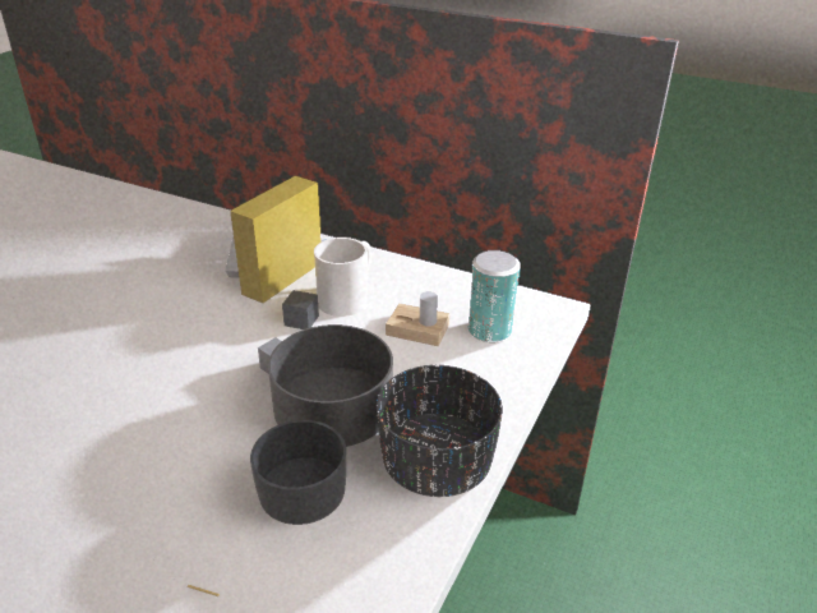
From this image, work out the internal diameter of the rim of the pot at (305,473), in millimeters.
98 mm
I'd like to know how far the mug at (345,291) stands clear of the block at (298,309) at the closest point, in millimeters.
12 mm
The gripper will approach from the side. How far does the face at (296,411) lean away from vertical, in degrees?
0 degrees
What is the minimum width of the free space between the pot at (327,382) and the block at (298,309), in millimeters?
94 mm
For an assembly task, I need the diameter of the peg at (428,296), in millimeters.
27 mm
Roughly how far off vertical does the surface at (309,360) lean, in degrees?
0 degrees
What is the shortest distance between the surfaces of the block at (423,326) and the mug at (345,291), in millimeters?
54 mm
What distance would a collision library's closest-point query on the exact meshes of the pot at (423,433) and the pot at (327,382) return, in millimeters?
8 mm
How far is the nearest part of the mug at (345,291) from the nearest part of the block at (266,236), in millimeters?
61 mm
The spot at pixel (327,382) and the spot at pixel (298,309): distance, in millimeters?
140 mm
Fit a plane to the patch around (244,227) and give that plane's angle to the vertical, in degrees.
0 degrees
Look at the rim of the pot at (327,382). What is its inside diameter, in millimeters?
150 mm
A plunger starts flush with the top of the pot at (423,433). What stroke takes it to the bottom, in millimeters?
75 mm
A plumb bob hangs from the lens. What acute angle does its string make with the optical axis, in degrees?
56 degrees
